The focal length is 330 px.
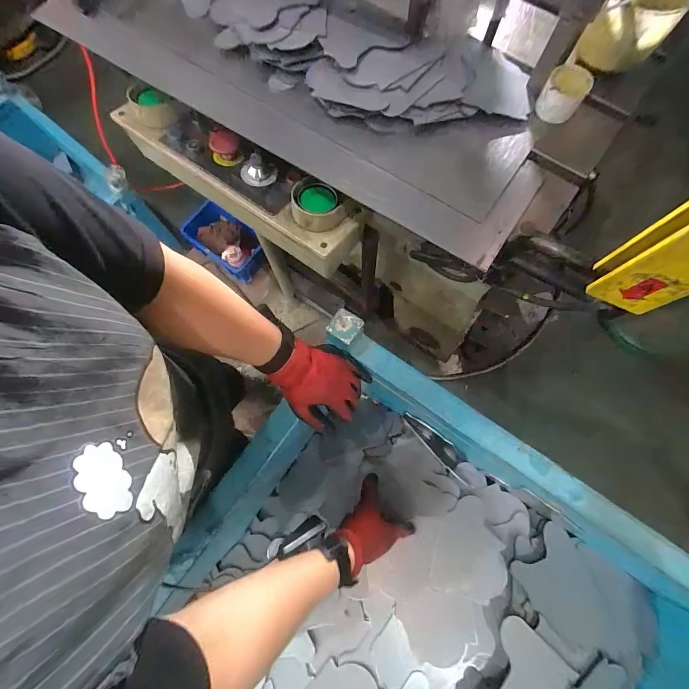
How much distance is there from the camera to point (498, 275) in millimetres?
584

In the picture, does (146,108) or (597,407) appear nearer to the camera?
(146,108)

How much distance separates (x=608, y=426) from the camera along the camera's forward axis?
1388 millimetres

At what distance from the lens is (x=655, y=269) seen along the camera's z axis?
1.149 ft

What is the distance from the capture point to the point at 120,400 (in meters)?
0.223

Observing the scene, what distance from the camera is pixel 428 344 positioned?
4.101 feet

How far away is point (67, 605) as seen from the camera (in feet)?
0.517

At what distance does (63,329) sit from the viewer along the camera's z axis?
0.637 feet

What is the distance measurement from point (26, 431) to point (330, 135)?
0.602 m

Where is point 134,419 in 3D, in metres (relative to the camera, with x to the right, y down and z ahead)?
(-0.144, 0.051, 0.228)

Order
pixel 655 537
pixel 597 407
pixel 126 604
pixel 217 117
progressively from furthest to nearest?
pixel 597 407, pixel 217 117, pixel 655 537, pixel 126 604

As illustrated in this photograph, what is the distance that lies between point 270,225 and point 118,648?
59.3cm

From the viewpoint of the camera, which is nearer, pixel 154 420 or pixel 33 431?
pixel 33 431

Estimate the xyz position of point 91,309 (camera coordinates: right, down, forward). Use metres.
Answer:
(-0.164, -0.023, 0.215)

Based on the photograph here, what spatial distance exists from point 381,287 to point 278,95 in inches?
31.02

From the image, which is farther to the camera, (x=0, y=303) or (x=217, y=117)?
(x=217, y=117)

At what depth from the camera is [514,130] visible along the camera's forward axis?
0.573 meters

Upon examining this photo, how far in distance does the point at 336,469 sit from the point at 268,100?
68.4 cm

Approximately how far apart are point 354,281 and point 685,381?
1.339 m

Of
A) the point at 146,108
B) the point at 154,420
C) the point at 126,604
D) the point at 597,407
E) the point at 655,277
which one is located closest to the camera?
the point at 126,604

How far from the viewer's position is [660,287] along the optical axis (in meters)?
0.369

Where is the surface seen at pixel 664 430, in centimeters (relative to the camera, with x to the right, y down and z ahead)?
(125.2, 33.5, 129.6)

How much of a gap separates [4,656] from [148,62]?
83.9 centimetres
